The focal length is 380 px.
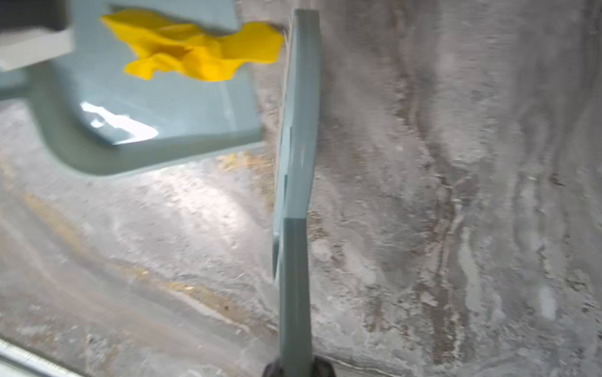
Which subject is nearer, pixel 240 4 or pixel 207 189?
pixel 240 4

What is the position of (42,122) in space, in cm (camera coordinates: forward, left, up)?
(20.0, 13.7, 3.3)

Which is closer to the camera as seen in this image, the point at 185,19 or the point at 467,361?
the point at 185,19

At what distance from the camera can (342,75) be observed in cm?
22.1

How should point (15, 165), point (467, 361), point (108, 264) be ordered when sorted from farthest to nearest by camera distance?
point (467, 361), point (108, 264), point (15, 165)

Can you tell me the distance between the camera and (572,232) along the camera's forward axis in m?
0.28

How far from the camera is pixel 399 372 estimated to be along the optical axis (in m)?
0.32

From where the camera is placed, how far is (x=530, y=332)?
311 mm

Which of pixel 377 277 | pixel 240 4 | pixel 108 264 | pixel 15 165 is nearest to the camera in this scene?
pixel 240 4

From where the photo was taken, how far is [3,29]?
10.9 centimetres

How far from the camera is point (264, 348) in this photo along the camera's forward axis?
0.962ft

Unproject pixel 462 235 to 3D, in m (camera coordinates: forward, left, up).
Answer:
(0.270, -0.111, -0.029)

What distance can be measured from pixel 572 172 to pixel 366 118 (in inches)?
5.83

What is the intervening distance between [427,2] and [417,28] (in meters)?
0.01

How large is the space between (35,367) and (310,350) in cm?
28.5

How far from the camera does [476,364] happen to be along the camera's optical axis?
0.32 meters

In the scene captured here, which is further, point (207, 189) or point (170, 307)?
point (170, 307)

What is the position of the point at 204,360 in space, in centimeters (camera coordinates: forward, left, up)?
(29.2, 7.3, -11.9)

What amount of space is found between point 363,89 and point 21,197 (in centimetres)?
21.6

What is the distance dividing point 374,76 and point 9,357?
310 millimetres

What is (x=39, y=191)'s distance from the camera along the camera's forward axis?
0.23m

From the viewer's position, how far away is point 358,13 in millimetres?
208

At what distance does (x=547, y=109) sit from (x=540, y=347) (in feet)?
0.61
